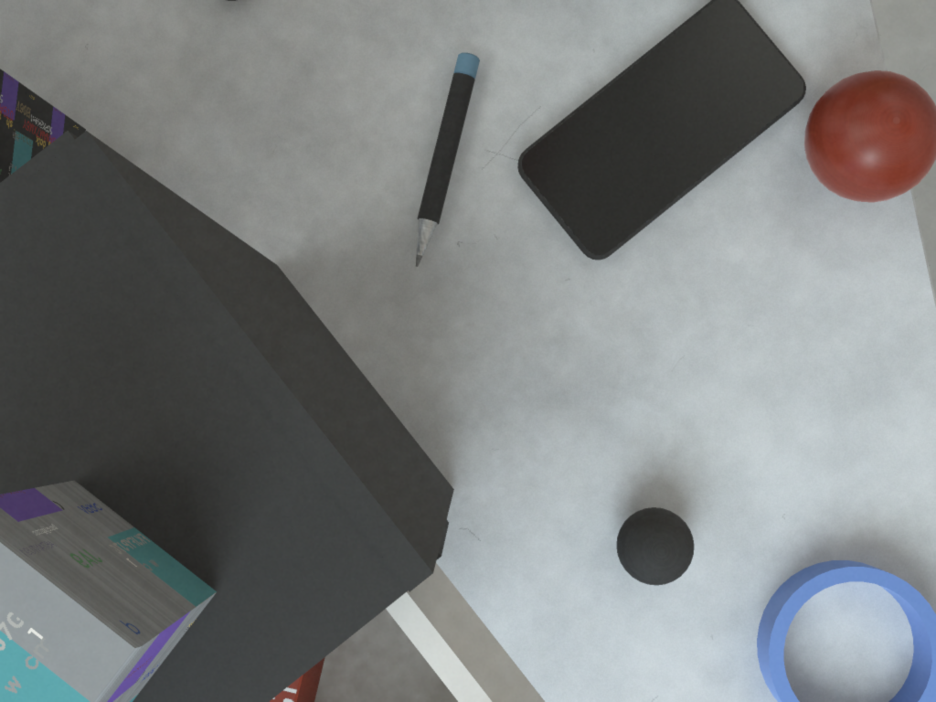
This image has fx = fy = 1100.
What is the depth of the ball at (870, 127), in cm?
54.2
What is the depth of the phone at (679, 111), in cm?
59.7
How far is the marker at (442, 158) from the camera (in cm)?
59.3
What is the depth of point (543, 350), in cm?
59.8
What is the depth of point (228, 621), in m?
0.299
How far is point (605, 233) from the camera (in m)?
0.592
